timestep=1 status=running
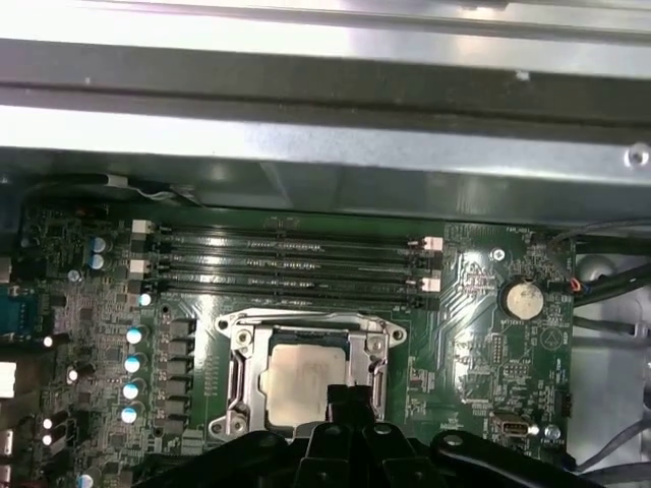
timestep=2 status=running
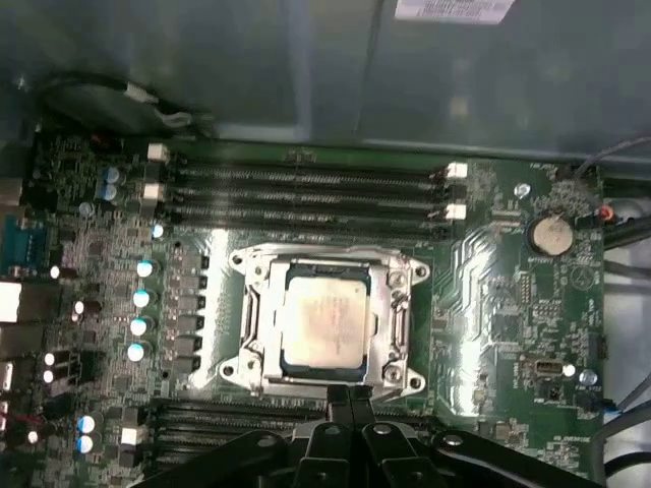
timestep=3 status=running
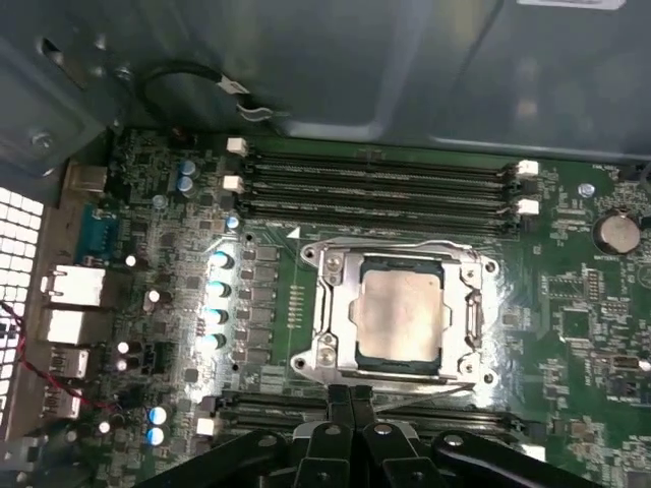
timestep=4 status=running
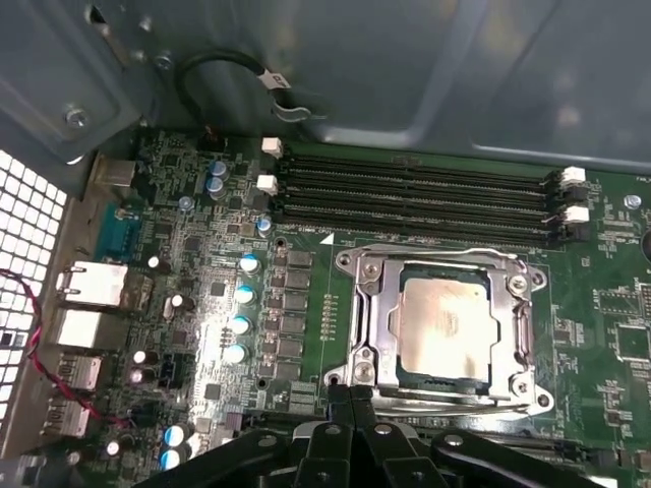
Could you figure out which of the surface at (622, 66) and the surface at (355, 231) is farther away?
The surface at (355, 231).
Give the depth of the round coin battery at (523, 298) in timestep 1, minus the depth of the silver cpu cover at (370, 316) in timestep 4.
2.9 centimeters.
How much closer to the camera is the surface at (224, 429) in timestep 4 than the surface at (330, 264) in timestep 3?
4.4 centimeters.
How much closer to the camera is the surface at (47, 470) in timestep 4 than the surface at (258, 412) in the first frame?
5.2 centimeters.
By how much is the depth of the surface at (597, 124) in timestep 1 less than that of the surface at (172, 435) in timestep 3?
12.4 centimeters.
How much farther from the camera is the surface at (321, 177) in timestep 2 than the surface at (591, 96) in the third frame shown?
4.7 centimeters.
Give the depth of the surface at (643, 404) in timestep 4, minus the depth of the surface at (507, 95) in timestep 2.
2.8 centimeters.
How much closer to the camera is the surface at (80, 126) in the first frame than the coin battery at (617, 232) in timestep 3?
13.7 centimeters.
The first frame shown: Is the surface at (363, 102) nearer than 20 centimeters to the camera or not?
Yes.
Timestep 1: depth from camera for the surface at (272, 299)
21.7 centimeters.
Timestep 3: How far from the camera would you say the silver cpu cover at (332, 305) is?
20.0 centimeters.
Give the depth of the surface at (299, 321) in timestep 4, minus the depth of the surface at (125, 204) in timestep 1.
-3.3 centimeters.
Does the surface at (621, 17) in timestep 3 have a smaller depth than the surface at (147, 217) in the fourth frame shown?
Yes.
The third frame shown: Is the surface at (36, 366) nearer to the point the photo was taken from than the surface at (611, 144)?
Yes.
